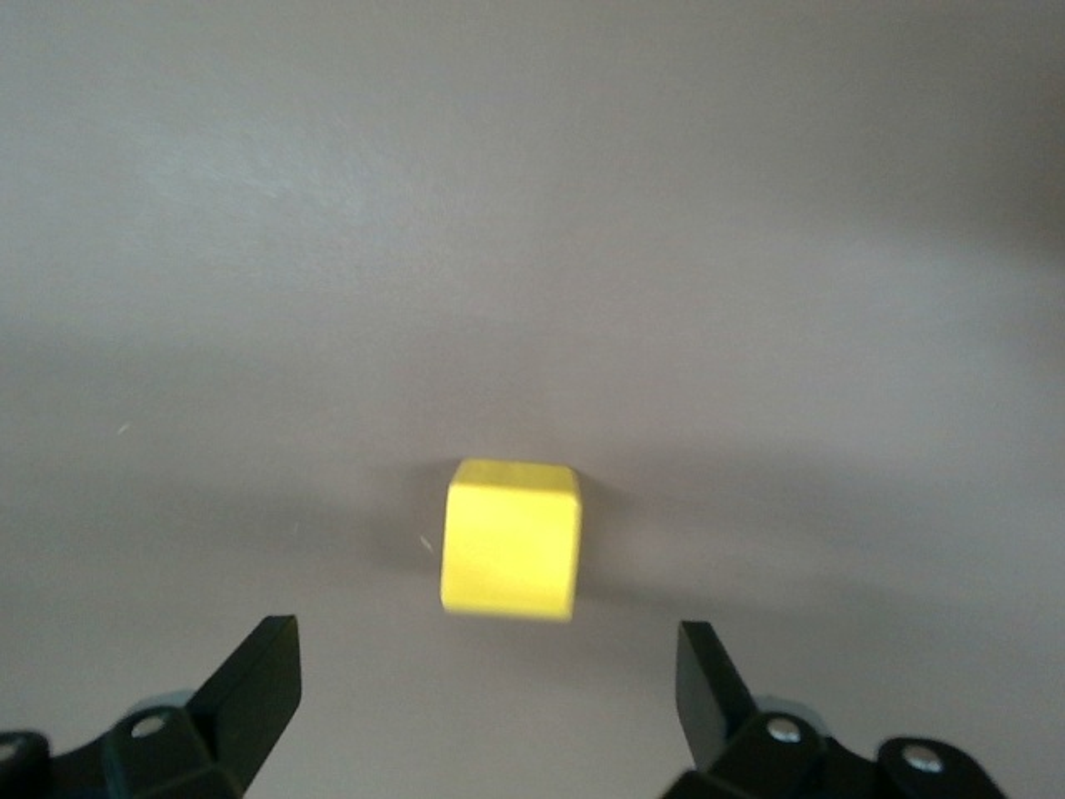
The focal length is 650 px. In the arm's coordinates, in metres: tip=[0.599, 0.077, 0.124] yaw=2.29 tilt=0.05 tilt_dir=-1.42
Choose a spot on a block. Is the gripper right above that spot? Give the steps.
Block: at (511, 525)
Where the gripper would land: (515, 543)
Offset right in the picture ~ 0.000 m
Offset up in the picture ~ 0.007 m
Picture right, in the arm's axes = (cos(yaw), sin(yaw)) = (cos(2.29), sin(2.29)) = (-0.659, 0.752)
Picture up, in the arm's axes = (-sin(yaw), cos(yaw)) = (-0.752, -0.659)
Move = offset right * picture right + offset up * picture up = 0.000 * (-0.659, 0.752) + 0.007 * (-0.752, -0.659) = (-0.005, -0.005) m
New position = tip + move = (0.599, 0.077) + (-0.005, -0.005) = (0.594, 0.072) m
Length of the move = sqrt((-0.005)**2 + (-0.005)**2) = 0.007 m
Lined up (within 0.02 m)? 0.007 < 0.02, so yes
